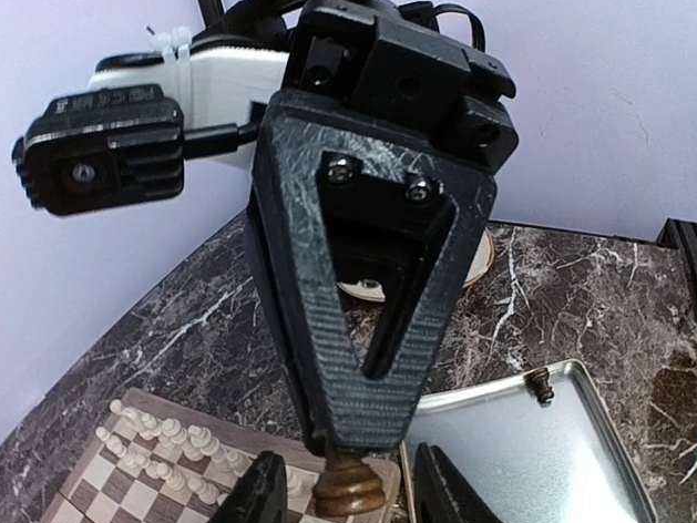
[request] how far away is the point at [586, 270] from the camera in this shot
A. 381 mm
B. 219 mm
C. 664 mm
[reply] A
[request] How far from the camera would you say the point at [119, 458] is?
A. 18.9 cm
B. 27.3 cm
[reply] B
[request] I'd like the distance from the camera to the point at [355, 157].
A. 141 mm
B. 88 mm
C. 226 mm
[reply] B
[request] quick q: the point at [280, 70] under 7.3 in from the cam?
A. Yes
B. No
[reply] A
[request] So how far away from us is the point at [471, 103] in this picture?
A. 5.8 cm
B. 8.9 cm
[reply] B
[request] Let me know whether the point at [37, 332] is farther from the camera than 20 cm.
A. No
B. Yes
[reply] B
